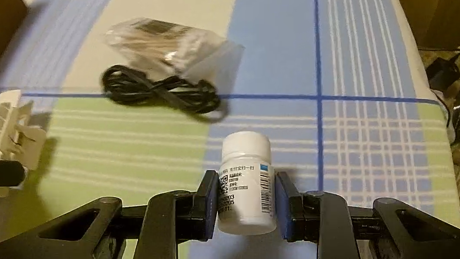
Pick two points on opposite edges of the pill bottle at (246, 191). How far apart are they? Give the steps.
True size ~ 4.6 cm
Endpoints: (246, 131), (246, 235)
Size in the image = 235 - 131 = 104 px
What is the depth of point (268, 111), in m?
0.23
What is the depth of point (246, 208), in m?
0.13
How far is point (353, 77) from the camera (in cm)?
23.6
